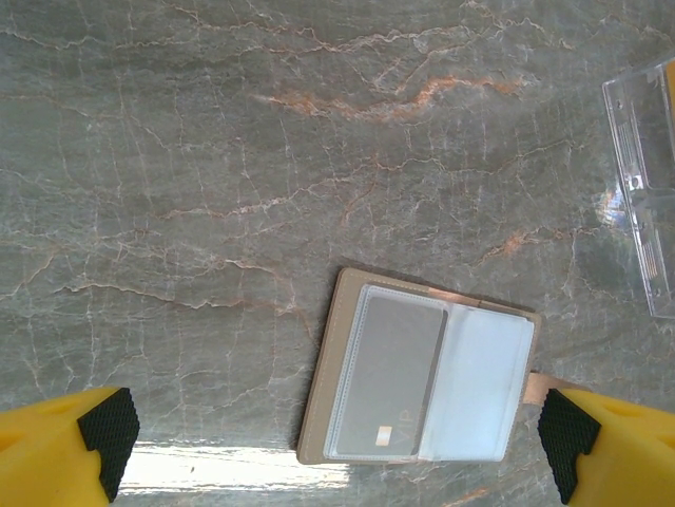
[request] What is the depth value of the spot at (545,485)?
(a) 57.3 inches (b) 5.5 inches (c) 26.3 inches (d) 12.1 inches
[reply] d
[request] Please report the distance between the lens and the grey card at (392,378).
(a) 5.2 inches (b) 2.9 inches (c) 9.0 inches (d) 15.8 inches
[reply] c
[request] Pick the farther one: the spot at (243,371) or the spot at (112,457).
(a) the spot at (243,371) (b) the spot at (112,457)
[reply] a
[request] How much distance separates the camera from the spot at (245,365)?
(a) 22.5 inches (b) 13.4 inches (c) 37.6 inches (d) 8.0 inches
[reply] d
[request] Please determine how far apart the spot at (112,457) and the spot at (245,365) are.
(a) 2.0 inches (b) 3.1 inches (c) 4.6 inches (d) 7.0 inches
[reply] c
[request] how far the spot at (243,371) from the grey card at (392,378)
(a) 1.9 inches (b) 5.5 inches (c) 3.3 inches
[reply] c
